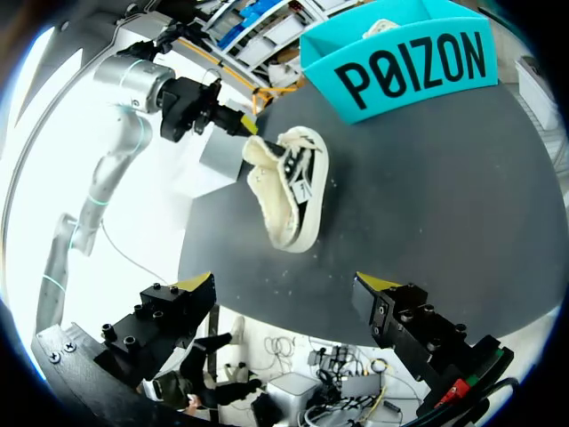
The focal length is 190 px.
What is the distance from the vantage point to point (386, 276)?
0.708 feet

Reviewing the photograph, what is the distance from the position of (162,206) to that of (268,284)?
1.46 m

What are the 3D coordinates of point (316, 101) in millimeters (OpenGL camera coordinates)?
(85, 298, -449)

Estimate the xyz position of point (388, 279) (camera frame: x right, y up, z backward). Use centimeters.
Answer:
(13.6, -9.2, -21.3)

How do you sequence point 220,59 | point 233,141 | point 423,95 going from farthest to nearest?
1. point 220,59
2. point 233,141
3. point 423,95

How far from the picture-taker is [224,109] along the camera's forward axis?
27.5 centimetres

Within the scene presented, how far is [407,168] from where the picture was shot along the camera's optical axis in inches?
9.45

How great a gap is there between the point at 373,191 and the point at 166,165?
1.72m

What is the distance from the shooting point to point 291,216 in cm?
30.1

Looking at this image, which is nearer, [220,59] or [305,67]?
[305,67]

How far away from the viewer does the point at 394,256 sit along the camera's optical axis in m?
0.22

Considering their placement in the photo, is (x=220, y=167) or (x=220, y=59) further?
(x=220, y=59)

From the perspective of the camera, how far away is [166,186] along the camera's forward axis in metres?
1.42

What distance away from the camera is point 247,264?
41.0cm

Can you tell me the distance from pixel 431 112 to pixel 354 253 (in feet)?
0.94

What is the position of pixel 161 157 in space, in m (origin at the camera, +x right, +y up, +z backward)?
(-1.126, 0.480, -1.389)

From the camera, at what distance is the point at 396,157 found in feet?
0.85

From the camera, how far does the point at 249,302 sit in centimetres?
36.8

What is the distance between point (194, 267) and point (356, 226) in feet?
1.90

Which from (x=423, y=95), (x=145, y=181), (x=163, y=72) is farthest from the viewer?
(x=145, y=181)

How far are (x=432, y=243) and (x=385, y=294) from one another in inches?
7.45

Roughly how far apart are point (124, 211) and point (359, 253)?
165.4 centimetres

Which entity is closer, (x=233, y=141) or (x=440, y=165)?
(x=440, y=165)
